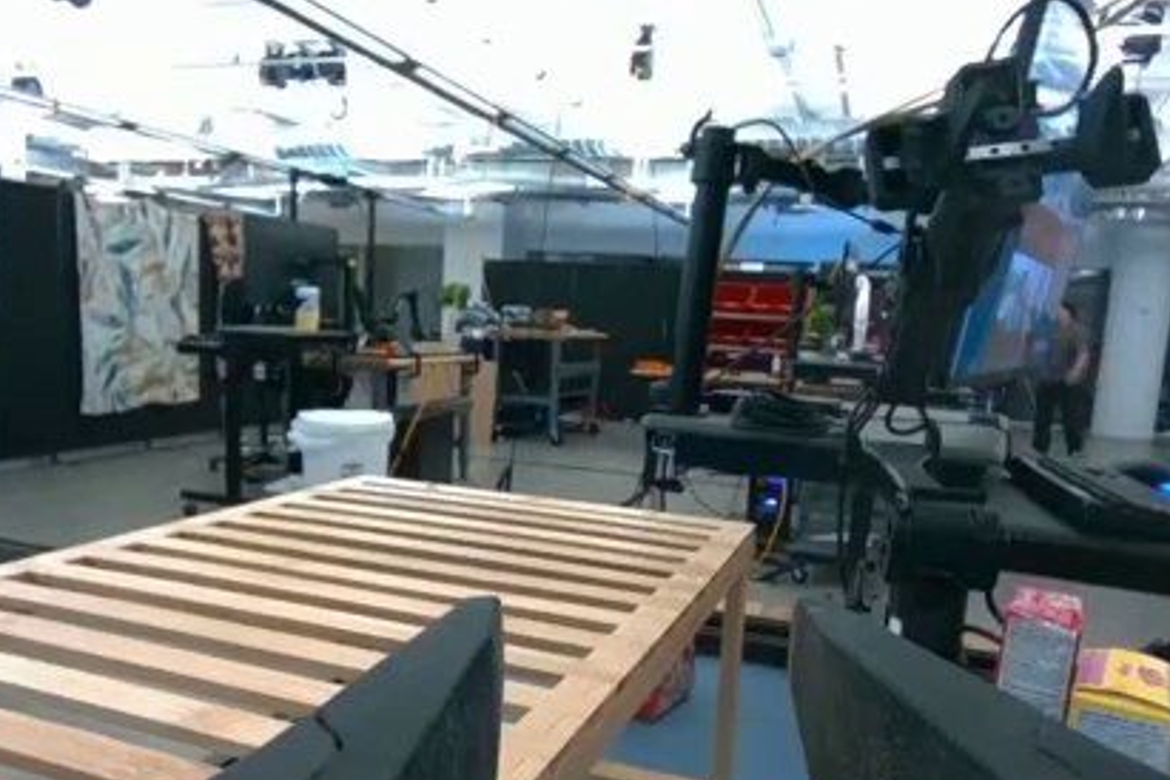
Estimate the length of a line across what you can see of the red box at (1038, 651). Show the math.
True span ≈ 2.8 cm
Edges: (1004, 644), (1073, 659)
Span in the image = √((1073 − 1004)² + (659 − 644)²) = 71 px
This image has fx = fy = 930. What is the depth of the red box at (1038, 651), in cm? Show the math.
Distance = focal length × true span ÷ span in the image = 930 × 2.8 ÷ 71 = 36.7 cm
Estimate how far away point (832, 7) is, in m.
4.05
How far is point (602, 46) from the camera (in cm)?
434.1
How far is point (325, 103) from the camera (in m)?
4.50
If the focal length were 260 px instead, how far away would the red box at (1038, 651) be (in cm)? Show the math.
Distance = focal length × true span ÷ span in the image = 260 × 2.8 ÷ 71 = 10.3 cm
